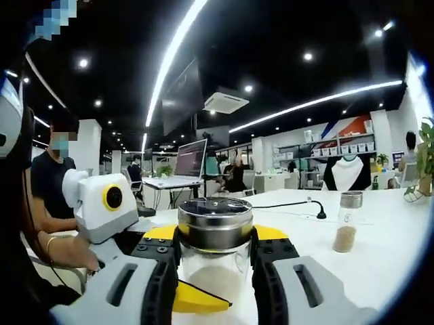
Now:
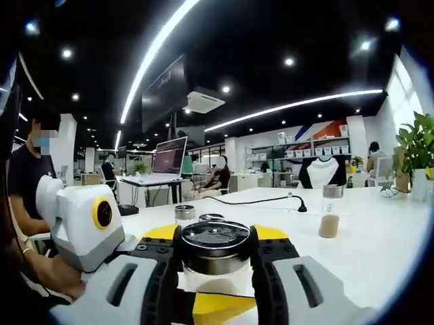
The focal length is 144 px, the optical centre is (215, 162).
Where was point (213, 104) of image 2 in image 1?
[237, 104]
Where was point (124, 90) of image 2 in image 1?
[146, 94]
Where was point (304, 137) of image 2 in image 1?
[330, 134]
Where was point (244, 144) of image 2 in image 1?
[271, 143]
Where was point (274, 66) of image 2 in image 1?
[293, 62]
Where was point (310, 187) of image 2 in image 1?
[335, 188]
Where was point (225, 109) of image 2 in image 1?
[249, 108]
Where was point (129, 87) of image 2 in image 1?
[151, 91]
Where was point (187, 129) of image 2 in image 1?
[211, 130]
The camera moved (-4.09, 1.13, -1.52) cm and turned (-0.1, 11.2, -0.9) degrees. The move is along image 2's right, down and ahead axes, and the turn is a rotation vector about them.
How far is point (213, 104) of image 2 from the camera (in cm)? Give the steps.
Same point in image 1: (237, 104)
Lens distortion: too large to triangulate
Depth by eye ≈ 330.3 cm
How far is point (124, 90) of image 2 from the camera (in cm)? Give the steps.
Same point in image 1: (146, 94)
Lens distortion: too large to triangulate
Depth by eye ≈ 263.6 cm
